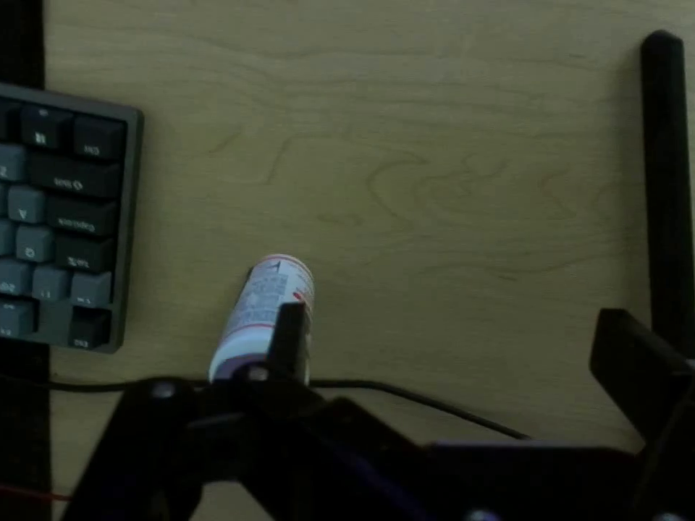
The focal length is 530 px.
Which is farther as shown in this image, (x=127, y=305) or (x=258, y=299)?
(x=127, y=305)

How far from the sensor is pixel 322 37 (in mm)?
276

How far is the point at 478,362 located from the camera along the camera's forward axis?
344 millimetres

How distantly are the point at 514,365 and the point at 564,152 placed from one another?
0.139 meters

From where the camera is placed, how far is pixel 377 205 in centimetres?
30.7

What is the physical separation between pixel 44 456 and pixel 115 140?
232mm

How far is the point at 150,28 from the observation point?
27.3 cm

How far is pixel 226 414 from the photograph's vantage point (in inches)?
4.37

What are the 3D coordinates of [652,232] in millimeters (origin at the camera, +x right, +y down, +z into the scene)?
(181, -16, 311)

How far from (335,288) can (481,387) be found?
12.0 centimetres

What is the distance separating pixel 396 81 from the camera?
28.4 cm

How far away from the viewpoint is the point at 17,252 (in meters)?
0.278

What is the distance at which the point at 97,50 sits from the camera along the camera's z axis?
0.276 meters

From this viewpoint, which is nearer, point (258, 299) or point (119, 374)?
point (258, 299)

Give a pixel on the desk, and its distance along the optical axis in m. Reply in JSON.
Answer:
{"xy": [436, 181], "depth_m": 0.303}

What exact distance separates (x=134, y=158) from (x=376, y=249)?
0.464 feet

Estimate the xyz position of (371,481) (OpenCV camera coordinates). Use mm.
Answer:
(4, 33, 79)

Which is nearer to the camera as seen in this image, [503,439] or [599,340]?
[599,340]
